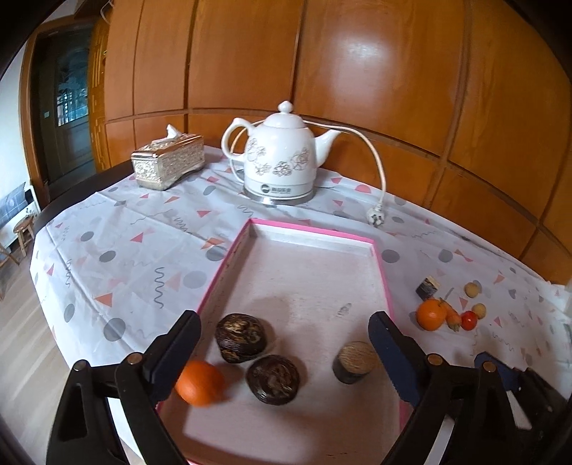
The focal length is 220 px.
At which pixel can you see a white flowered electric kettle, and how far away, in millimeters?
(279, 157), 365 millimeters

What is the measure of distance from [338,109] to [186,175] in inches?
16.00

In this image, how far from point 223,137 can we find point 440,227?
21.00 inches

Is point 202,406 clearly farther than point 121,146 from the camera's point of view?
No

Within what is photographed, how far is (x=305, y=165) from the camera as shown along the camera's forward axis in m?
0.386

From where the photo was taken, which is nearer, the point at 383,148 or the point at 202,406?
the point at 202,406

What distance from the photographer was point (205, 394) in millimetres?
129

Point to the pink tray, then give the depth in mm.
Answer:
[378, 264], 266 mm

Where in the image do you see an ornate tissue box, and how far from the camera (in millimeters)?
(167, 161), 420 millimeters

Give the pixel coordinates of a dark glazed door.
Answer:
(68,117)

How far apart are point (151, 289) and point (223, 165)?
42.4 centimetres

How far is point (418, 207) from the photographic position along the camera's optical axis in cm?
43.8

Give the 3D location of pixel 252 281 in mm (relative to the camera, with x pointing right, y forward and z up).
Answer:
(-37, 260, -38)

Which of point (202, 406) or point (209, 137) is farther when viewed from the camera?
point (209, 137)

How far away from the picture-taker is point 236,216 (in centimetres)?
36.9

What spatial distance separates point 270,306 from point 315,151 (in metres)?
0.309

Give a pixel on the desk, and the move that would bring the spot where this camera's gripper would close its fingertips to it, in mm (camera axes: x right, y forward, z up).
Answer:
(118, 228), offset (-306, 190, 73)

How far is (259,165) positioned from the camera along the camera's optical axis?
1.251 feet

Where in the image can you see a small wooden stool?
(25,228)

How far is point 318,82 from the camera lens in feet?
1.319

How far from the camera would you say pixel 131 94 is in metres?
0.611

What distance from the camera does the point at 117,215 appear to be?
13.86 inches

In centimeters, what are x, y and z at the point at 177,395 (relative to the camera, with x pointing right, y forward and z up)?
(-9.1, 14.2, -12.5)
